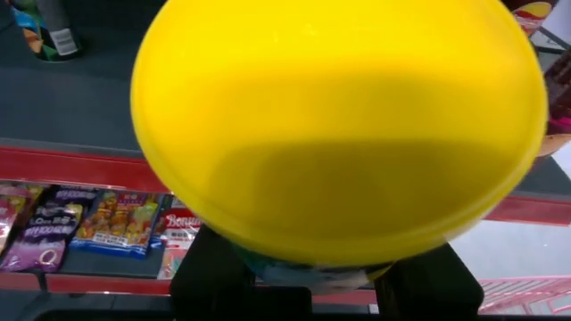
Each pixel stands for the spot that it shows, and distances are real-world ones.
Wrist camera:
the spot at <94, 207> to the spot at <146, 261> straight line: 7.2 in
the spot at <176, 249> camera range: 26.0 in
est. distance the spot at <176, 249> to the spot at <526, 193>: 25.2 in
